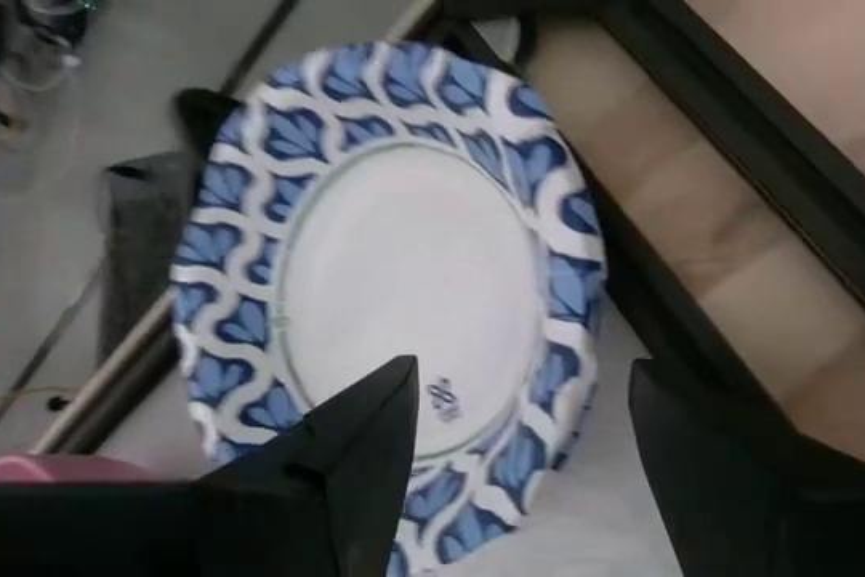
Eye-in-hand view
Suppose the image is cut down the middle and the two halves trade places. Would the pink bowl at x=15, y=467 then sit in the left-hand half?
No
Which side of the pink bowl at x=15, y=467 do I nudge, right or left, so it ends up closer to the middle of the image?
Left
